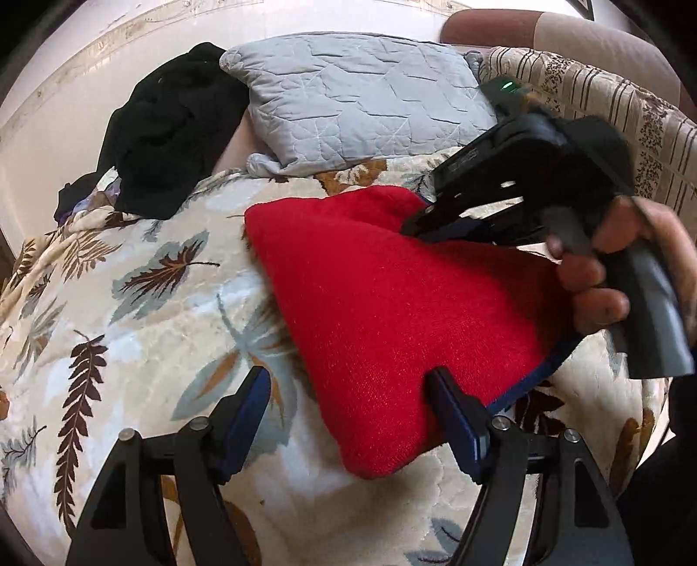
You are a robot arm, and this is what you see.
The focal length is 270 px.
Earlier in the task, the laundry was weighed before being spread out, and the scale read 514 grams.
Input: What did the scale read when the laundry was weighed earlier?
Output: The scale read 514 grams.
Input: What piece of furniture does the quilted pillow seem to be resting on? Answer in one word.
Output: Bed
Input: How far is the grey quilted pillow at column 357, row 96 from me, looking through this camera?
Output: Approx. 37 centimetres
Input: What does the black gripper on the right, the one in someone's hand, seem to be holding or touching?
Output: It seems to be gripping the top of a red piece of cloth.
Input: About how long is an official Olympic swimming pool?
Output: 50 metres
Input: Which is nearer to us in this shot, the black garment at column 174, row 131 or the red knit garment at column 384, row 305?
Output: The red knit garment
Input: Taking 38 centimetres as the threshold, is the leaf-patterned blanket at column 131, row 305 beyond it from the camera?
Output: No
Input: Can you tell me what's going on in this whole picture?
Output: A person's hand holds a black gripper tool over a red cloth item with a blue edge, which lies on a leaf-patterned cover. Behind it are a grey quilted pillow, a heap of black fabric and a patterned striped cover. Two black gripper fingers stand open in the foreground.
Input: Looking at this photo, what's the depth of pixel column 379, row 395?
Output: Approx. 11 centimetres
